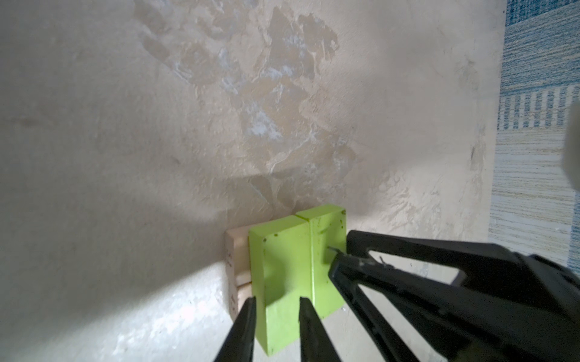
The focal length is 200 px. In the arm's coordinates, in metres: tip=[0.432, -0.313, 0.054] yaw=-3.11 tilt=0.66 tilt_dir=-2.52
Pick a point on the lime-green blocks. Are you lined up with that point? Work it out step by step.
Lime-green blocks: at (282, 266)
Where the gripper would land, going straight down: (269, 284)
Offset right in the image ≈ 0.007 m
Offset up in the image ≈ 0.007 m
Image right, in the arm's axes = (cos(yaw), sin(yaw)) = (cos(-3.11), sin(-3.11)) = (-1.000, -0.032)
Image up, in the arm's axes = (-sin(yaw), cos(yaw)) = (0.032, -1.000)
Move = offset right × image right + offset up × image up = 0.007 × (-1.000, -0.032) + 0.007 × (0.032, -1.000) = (-0.007, -0.007) m
Target = tip + move = (0.432, -0.313) + (-0.007, -0.007) = (0.425, -0.320) m
Length of the move = √((-0.007)² + (-0.007)²) = 0.010 m
Lined up (within 0.02 m)? 0.010 < 0.02, so yes
